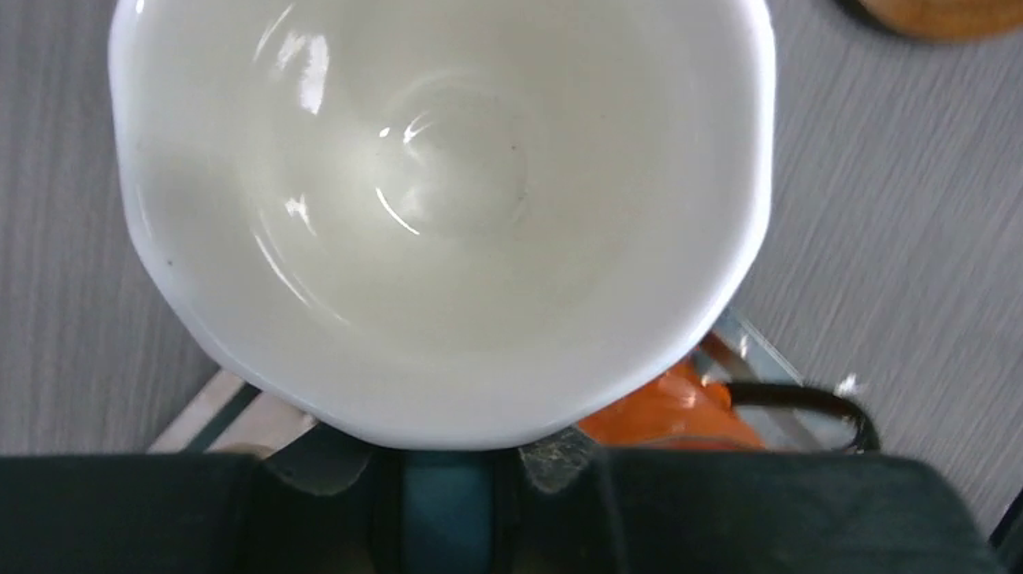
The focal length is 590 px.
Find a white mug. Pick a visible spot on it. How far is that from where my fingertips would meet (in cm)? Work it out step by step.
Where the fingertips would meet: at (447, 360), depth ≈ 14.9 cm
White mug: at (447, 141), depth ≈ 10.8 cm
Forward = object depth - fingertip depth = 10.8 - 14.9 = -4.1 cm
Right of the fingertips ≈ 0.1 cm
Down from the fingertips ≈ -4.5 cm
Total distance = √(forward² + right² + down²) = √((-4.1)² + 0.1² + (-4.5)²) = 6.1 cm
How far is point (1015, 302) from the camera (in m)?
0.245
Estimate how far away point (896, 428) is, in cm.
26.3
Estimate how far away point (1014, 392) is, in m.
0.257
